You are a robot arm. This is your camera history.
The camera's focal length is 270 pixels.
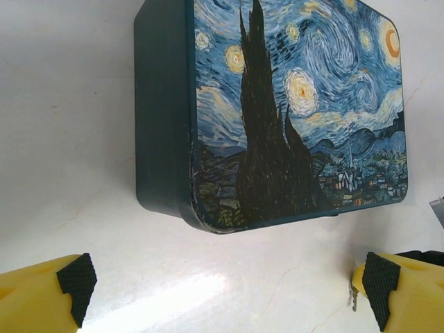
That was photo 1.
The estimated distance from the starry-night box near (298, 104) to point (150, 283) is 13.0 cm.
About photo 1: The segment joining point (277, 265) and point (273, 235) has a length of 2.4 cm.
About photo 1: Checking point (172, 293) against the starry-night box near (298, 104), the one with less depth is the starry-night box near (298, 104).
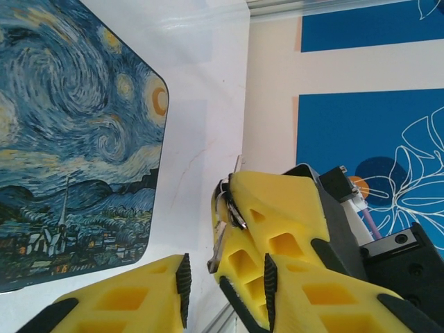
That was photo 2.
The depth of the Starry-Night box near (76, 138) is 12.8 cm.
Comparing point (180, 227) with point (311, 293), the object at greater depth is point (180, 227).
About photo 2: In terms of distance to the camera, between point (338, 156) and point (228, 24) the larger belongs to point (338, 156).
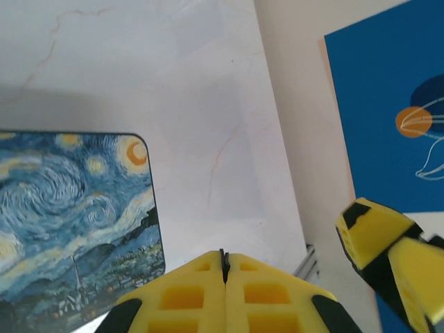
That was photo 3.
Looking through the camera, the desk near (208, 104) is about 44.3 cm away.
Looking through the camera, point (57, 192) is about 17.4 cm away.
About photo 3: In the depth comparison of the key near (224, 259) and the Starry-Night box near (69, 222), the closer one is the key.
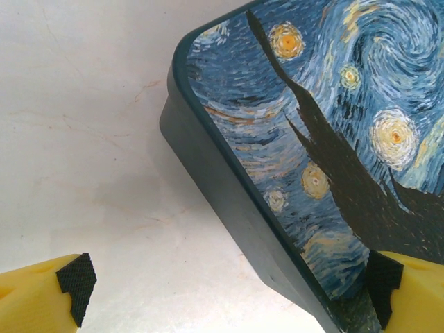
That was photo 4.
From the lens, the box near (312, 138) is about 9.3 cm away.
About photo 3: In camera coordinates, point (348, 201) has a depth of 64.6 cm.
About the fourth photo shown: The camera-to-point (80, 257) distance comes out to 8.8 cm.
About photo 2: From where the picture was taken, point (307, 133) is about 67.5 cm away.
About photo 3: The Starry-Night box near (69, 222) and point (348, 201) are 61.8 cm apart.
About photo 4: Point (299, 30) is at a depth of 9.4 cm.
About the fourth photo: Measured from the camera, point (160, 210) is 14.4 cm away.
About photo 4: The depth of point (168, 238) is 14.4 cm.
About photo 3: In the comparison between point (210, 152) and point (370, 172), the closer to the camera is point (210, 152).
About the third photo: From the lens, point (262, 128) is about 57.8 cm away.
